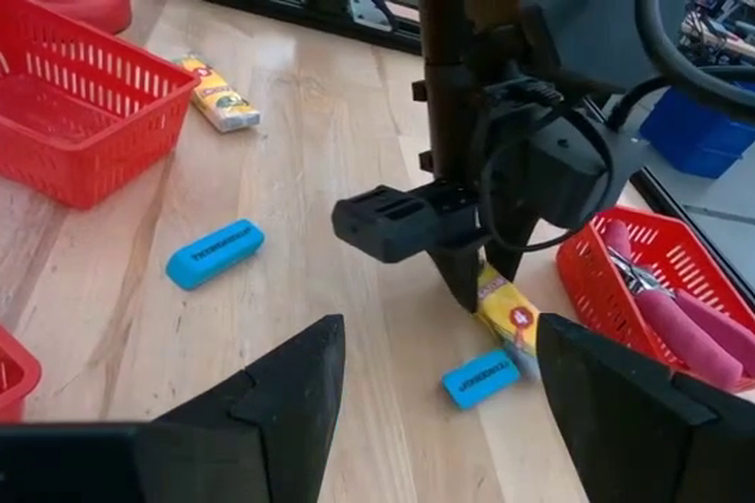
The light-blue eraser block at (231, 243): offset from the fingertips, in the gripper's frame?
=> 11.1 cm to the left, then 3.5 cm down, then 16.4 cm forward
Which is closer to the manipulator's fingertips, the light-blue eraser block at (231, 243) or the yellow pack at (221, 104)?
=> the light-blue eraser block
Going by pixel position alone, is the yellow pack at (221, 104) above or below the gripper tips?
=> above
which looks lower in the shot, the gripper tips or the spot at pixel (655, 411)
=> the spot at pixel (655, 411)
